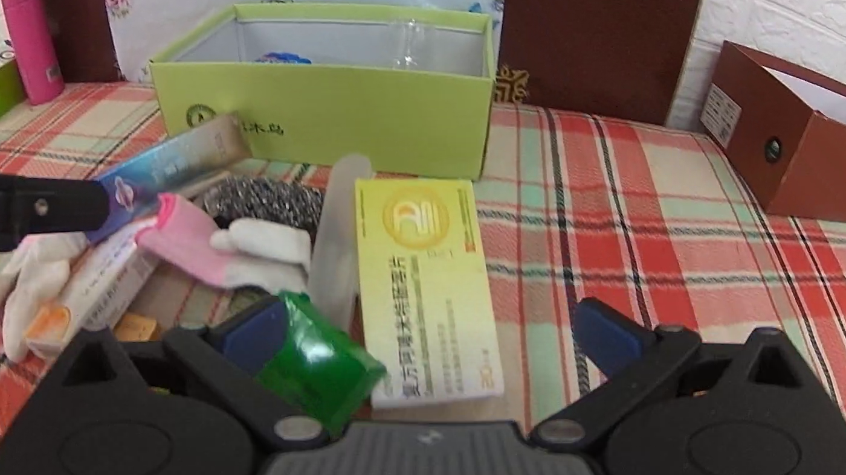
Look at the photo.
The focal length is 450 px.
Q1. Checking: how far is the plaid bench at (700, 234) from my camera right now? Report lengths in meters.
A1. About 0.317 m.

Q2. I'm about to grab the yellow box at (428, 283). How wide is it? Report lengths in meters.
A2. About 0.067 m.

Q3. camera to the yellow box at (428, 283) distance pls
Report lengths in meters.
A3. About 0.221 m.

